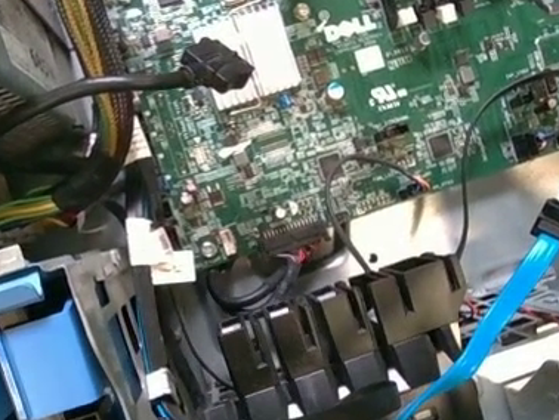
Q: The black connector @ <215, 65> is where the green motherboard @ <382, 90> has to end up. Which way does it move, left or right?
A: left
Q: Robot gripper fingers open to 60 millimetres: is the black connector narrow enough to fit between them? Reply YES or NO.
A: YES
